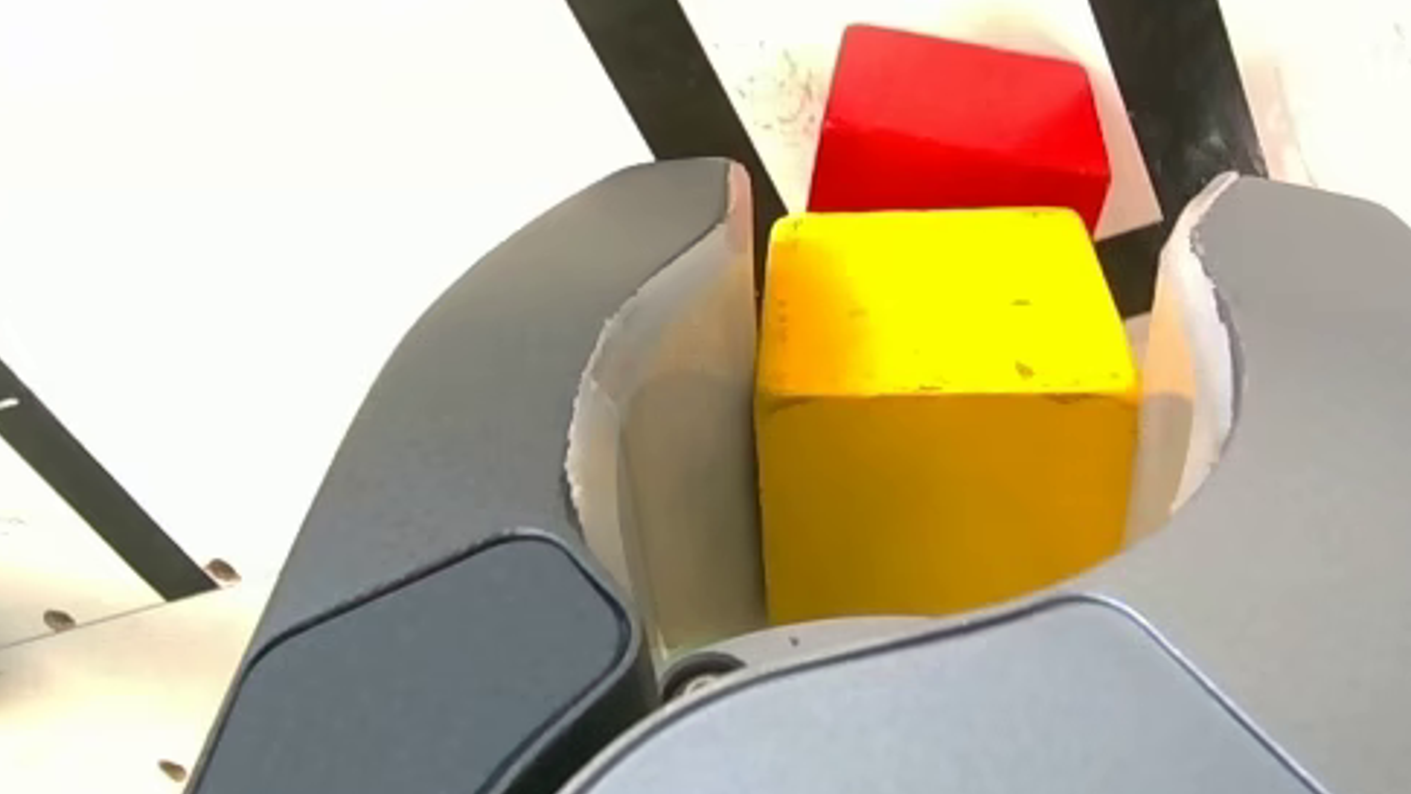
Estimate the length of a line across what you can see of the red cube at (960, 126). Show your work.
Physical size ≈ 3.9 cm
Edges: (827, 117), (1100, 137)
Size in pixels = √((1100 − 827)² + (137 − 117)²) = 274 px
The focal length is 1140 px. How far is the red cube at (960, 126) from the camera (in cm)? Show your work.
Distance from the camera = focal length × physical size ÷ size in pixels = 1140 × 3.9 ÷ 274 = 16.2 cm
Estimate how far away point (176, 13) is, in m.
0.21
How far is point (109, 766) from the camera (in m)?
0.35
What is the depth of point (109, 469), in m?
0.28
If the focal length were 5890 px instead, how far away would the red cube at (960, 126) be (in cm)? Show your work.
Distance from the camera = focal length × physical size ÷ size in pixels = 5890 × 3.9 ÷ 274 = 83.8 cm
